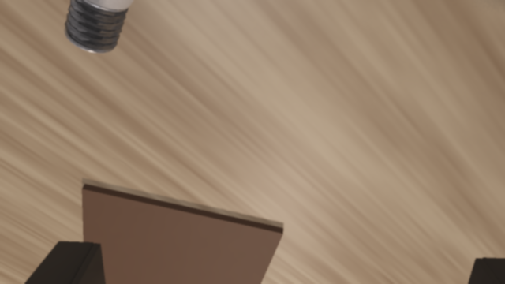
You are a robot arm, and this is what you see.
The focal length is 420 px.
Question for the scene: gripper goes 28 mm ahead in its facing direction — is the tile @ (173, 241) still beyond it? Yes or no?
Yes
Could you tell me the side and height adjustment to line the gripper up with the spot at (203, 123) in millimeters? Leave out the unit. Positive means left and up.
(+25, +20)
Could you tell me how far to the left or right the tile @ (173, 241) is from the fingers in millimeters? Leave out the unit. Use signs: + is left.
+42
what in-plane offset gets the end effector aligned with the spot at (443, 123) in the wrist cam view
In millimeters, please. Leave out the unit. Use signs: + is left and up.
(-52, +23)
How much do the fingers need to go left or right to get in line with the spot at (168, 185) in millimeters? Leave out the unit. Count left as positive.
+41
